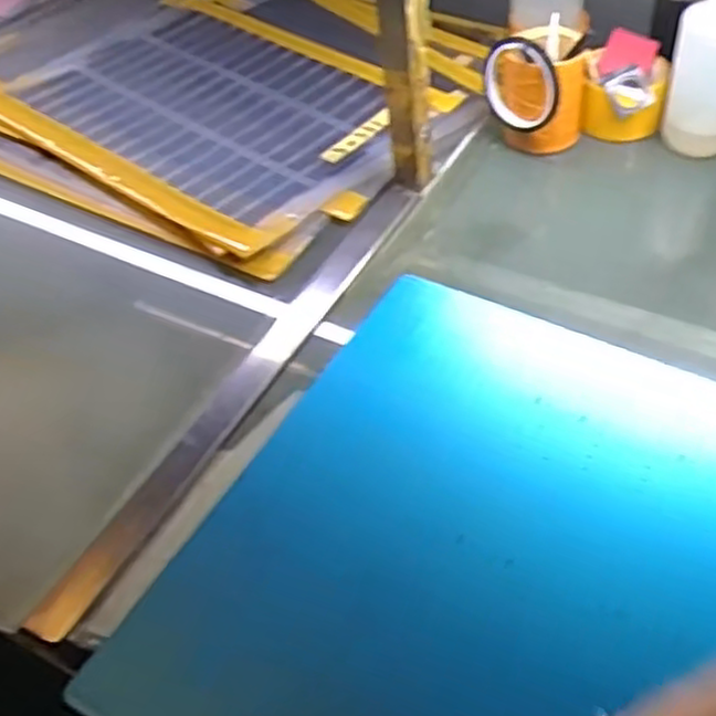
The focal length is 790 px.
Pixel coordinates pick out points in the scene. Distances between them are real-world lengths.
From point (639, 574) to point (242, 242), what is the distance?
425 mm

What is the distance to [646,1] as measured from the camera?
75.0cm

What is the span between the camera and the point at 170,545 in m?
0.560

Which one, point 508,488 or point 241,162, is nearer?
point 508,488

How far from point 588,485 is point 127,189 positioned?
1.707 feet

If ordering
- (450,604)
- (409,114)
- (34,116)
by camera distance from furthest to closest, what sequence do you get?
(34,116)
(409,114)
(450,604)

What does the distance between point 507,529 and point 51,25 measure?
837 mm

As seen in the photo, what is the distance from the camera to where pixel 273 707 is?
508 millimetres

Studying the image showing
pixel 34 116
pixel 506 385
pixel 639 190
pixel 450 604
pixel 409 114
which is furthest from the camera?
pixel 34 116

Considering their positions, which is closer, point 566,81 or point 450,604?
point 450,604

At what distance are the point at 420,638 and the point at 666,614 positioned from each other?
6.45 inches

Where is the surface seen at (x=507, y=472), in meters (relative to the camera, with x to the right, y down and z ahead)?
(0.107, 0.081, 0.560)

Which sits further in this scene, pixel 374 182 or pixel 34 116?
pixel 34 116

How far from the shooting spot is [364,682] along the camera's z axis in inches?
20.28

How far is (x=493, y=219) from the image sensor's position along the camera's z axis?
73.1cm

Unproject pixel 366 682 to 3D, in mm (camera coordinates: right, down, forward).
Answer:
(8, 203, 515)

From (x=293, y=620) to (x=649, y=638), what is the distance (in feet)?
0.759

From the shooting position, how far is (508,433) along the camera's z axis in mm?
581

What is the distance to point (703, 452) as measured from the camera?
54.4cm

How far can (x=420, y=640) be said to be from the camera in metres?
0.522

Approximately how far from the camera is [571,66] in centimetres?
74.5

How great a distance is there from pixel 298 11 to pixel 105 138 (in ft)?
1.123

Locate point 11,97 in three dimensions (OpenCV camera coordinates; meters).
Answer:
(-0.358, -0.275, 0.886)
